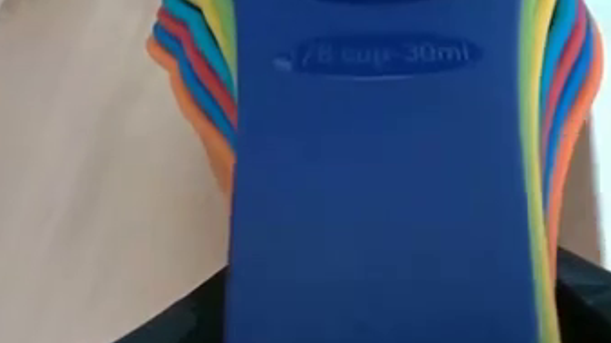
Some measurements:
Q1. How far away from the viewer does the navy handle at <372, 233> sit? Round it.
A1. roughly 3 in

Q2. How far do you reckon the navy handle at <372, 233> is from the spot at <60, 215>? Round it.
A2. roughly 7 in

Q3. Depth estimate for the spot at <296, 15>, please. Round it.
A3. roughly 3 in

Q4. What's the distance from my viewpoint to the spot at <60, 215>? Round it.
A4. roughly 9 in

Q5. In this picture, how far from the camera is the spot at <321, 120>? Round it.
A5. roughly 3 in

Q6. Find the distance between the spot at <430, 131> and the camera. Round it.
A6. roughly 3 in

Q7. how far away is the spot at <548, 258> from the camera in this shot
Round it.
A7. roughly 3 in

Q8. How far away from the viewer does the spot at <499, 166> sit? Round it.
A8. roughly 3 in

